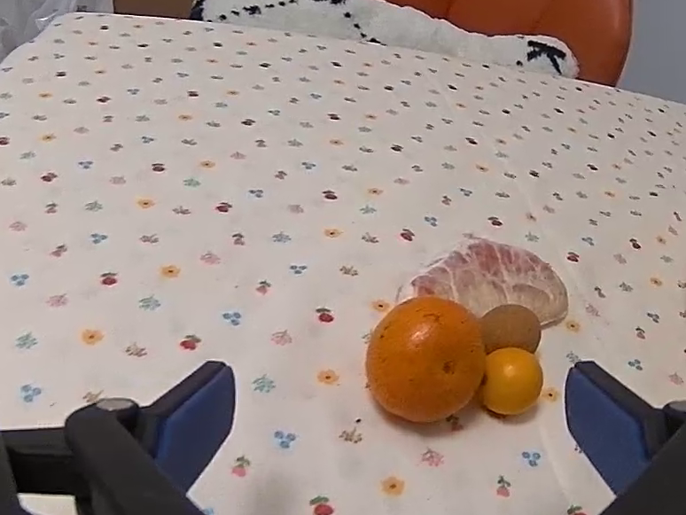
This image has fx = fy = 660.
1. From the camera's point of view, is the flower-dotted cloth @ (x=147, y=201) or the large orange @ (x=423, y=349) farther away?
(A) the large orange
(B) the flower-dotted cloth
(B)
